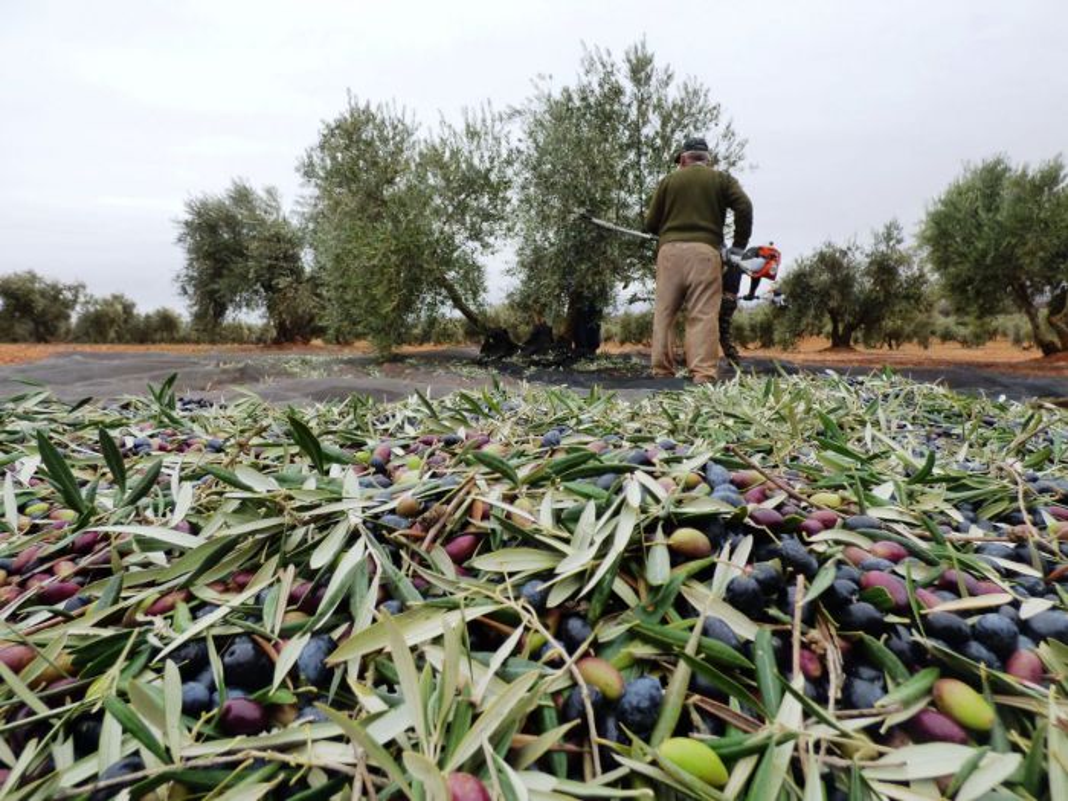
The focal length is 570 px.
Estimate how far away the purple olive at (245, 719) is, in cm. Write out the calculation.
Edges: (218, 717), (266, 717)
True span ≈ 5.1 cm
Span in pixels = 266 - 218 = 48 px
Distance from the camera = focal length · true span / span in pixels = 570 · 5.1 / 48 = 60.6 cm
